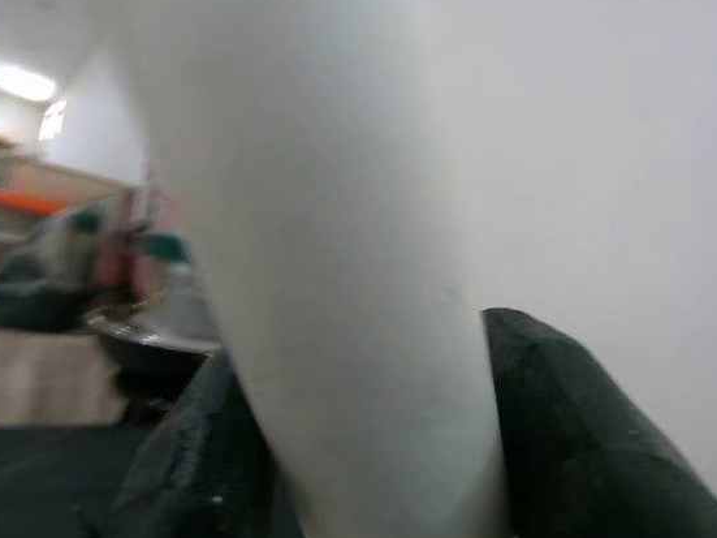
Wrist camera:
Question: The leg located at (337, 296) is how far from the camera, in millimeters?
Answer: I'd say 55 millimeters.

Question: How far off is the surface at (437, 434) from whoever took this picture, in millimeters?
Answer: The surface at (437, 434) sits about 61 millimeters away.

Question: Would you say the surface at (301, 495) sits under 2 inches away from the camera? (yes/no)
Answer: no

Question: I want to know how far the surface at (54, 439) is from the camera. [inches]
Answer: The surface at (54, 439) sits about 31.8 inches away.

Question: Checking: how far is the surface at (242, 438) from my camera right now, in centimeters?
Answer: It's 6.2 centimeters away.

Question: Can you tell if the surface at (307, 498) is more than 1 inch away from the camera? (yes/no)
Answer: yes

